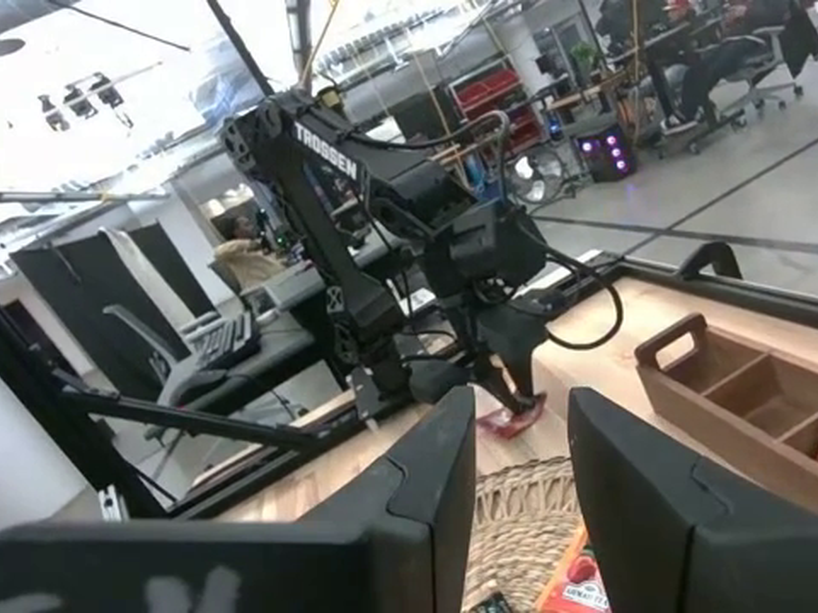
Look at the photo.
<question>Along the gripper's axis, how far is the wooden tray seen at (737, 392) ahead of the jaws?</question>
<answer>approx. 270 millimetres</answer>
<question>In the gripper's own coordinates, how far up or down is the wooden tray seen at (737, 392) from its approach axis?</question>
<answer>down by 148 millimetres</answer>
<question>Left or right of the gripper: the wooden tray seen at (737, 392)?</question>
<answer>right</answer>
